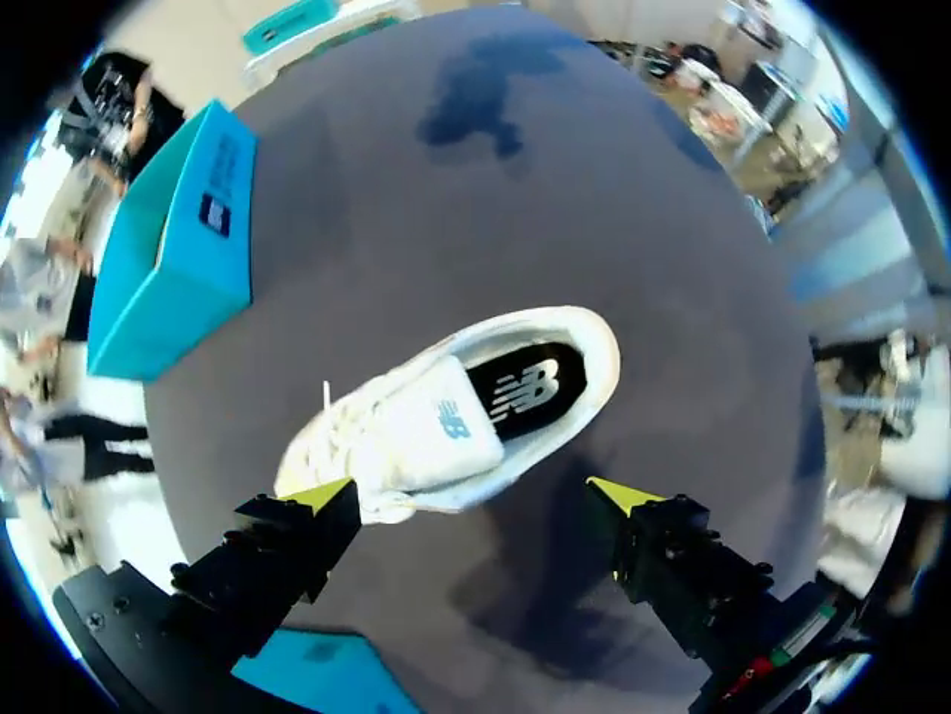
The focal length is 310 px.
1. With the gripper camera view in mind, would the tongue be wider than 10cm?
nope
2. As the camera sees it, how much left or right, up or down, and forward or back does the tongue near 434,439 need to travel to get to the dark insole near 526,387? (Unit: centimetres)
right by 5.8cm / up by 2.3cm / forward by 5.7cm
